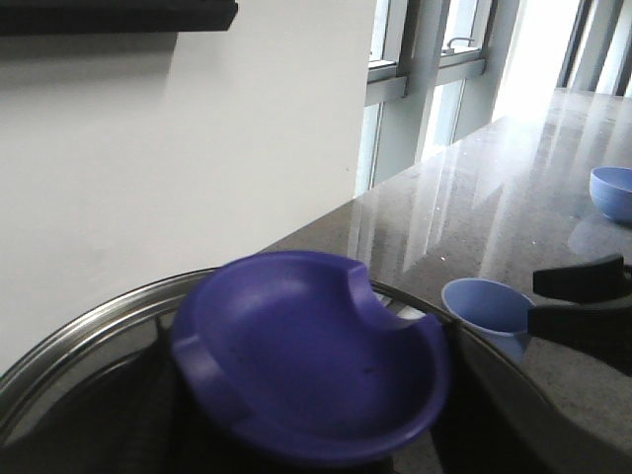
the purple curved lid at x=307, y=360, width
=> ~5.3 centimetres
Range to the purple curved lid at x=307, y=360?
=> ~10.0 centimetres
